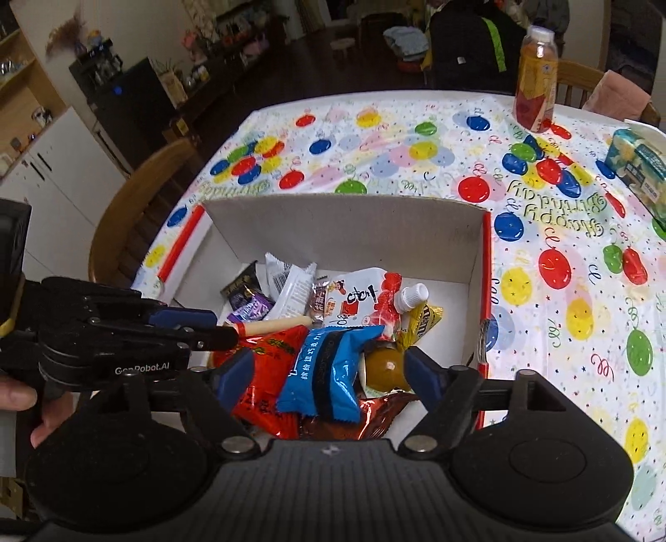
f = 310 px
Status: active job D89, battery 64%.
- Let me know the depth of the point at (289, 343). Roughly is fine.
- 257 mm.
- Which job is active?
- Job D89
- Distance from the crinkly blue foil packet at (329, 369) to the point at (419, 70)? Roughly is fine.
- 2553 mm.
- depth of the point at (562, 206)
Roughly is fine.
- 319 mm.
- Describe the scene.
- A black two-fingered gripper is held over an open box containing colourful packets and other small items. The box sits on a table with a balloon-patterned birthday tablecloth, and a bottle stands near the far edge. Wooden chairs and a dim room are visible behind it.
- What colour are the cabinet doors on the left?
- The cabinet doors are white.
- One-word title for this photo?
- Snacks
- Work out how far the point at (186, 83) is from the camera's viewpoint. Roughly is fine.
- 2255 mm.
